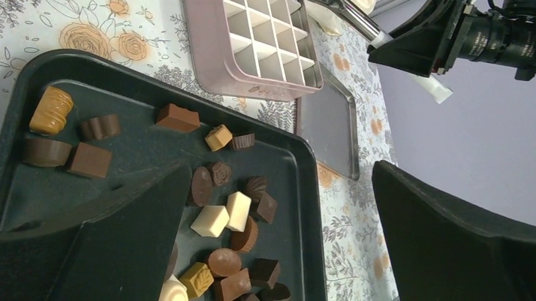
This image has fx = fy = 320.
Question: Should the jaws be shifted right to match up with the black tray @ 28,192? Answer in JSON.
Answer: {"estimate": false}

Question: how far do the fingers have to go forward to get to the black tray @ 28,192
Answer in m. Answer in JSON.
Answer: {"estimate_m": 0.017}

